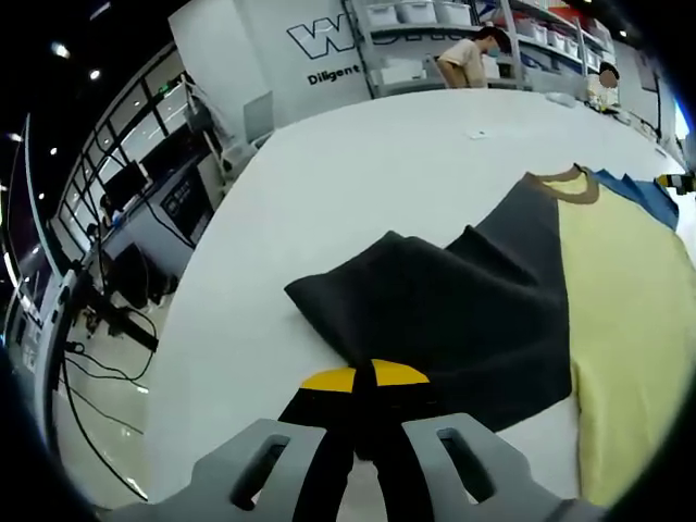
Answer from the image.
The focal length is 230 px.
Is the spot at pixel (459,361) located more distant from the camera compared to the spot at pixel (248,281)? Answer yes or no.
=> No
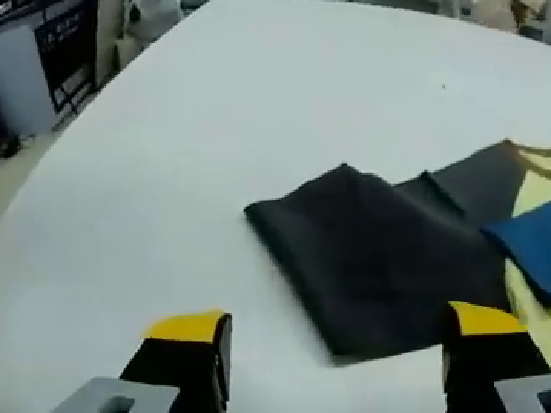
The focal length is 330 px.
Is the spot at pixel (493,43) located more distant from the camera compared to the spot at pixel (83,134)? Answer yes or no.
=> Yes
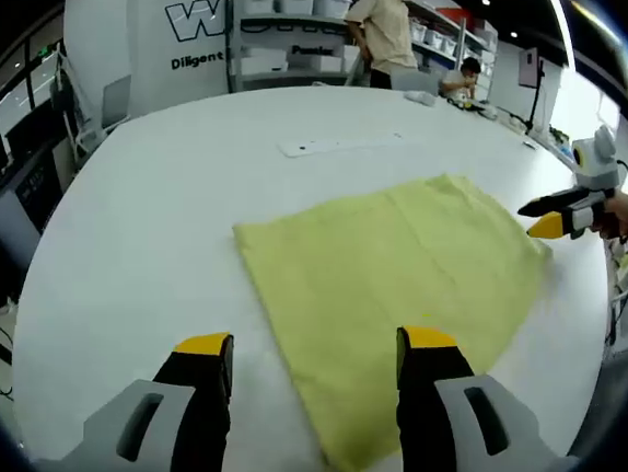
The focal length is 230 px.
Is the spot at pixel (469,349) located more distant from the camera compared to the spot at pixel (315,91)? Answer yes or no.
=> No
